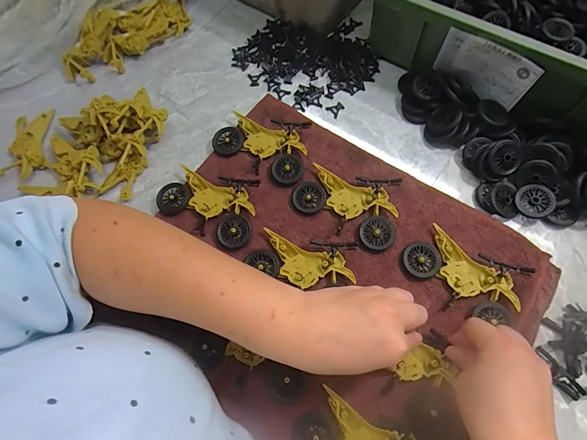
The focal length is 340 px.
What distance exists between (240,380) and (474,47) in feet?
1.382

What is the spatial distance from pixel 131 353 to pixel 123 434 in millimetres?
62

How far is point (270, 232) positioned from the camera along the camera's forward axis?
1.193 feet

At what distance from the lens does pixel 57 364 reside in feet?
0.704

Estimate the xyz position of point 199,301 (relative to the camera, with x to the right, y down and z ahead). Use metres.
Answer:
(-0.069, 0.060, 0.249)

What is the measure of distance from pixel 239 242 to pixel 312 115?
194mm

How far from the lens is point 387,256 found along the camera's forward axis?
1.176 feet

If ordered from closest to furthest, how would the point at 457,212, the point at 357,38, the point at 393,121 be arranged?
1. the point at 457,212
2. the point at 393,121
3. the point at 357,38

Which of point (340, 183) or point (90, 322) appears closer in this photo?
point (90, 322)

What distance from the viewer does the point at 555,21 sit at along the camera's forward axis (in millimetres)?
425

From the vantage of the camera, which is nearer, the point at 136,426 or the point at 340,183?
the point at 136,426

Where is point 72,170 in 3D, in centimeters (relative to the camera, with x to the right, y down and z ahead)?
(-26.3, -5.9, 40.4)

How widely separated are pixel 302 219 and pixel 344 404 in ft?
0.607

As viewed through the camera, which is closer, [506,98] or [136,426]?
[136,426]

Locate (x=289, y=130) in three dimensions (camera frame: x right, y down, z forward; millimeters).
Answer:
(-5, -107, 408)

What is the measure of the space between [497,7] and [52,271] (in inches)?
22.37

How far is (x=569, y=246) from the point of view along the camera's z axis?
36.0 cm

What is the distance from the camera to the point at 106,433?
196mm

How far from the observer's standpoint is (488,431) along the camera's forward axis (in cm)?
21.9

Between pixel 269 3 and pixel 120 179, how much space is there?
1.063ft

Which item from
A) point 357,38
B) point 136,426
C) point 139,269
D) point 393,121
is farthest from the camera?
point 357,38

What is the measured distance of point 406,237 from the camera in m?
0.365

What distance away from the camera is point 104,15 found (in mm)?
493
